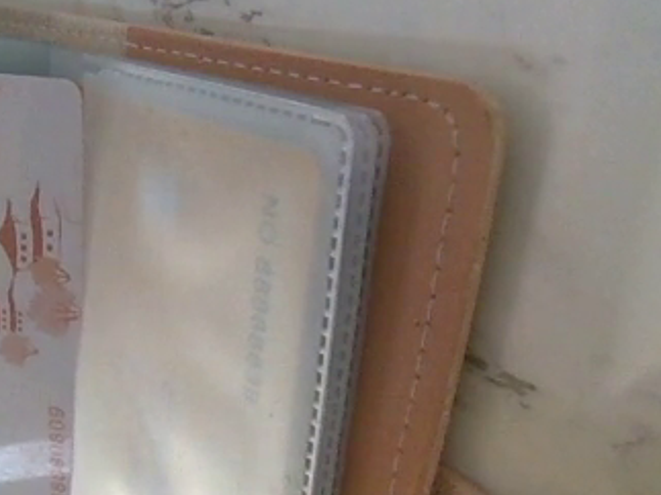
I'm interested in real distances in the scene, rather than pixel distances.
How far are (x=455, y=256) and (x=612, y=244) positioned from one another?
0.048ft

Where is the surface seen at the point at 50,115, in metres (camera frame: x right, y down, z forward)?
(-0.038, -0.018, 0.109)

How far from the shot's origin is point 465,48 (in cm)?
8.2

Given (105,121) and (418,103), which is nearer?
(418,103)

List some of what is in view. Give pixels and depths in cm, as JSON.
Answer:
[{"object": "pagoda", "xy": [11, 313], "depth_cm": 11.9}]

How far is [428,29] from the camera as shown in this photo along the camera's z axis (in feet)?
0.278

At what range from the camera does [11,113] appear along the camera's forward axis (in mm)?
112

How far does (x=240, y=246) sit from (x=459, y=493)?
36mm

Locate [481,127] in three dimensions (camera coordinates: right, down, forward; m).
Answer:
(0.014, -0.011, 0.078)

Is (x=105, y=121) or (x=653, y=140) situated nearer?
(x=653, y=140)

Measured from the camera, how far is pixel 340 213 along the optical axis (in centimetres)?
8.0

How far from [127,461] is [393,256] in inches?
2.02

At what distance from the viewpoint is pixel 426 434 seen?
84mm

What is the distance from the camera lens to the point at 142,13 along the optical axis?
0.369ft

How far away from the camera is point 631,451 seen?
7.6 cm

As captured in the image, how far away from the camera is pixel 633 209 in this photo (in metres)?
0.074

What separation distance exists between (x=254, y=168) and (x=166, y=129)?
0.015 m
